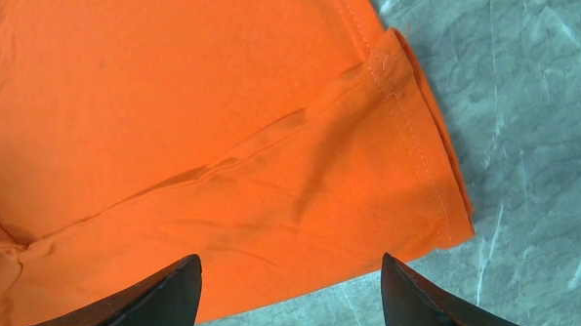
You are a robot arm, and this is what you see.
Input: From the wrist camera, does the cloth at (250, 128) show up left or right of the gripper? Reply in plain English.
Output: Hmm, left.
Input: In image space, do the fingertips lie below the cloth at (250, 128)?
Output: Yes.
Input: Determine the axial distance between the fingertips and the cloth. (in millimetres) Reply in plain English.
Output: 122 millimetres from the fingertips.
